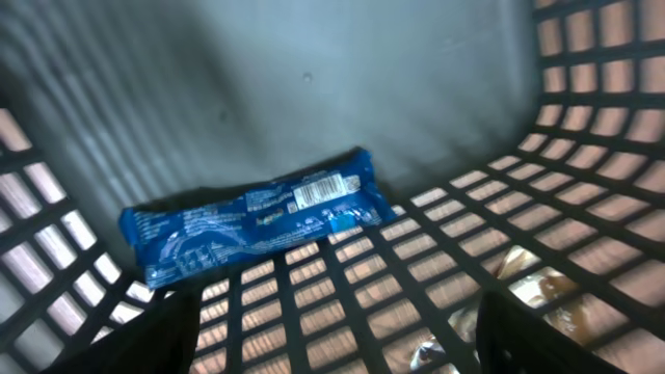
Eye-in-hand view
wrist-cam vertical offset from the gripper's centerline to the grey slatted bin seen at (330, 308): 0.08 meters down.
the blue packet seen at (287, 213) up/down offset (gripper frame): 0.05 meters down.
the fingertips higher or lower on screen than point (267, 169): Lower.
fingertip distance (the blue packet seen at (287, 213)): 0.15 meters.
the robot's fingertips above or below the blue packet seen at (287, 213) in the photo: Below.
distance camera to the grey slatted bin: 0.20 meters.
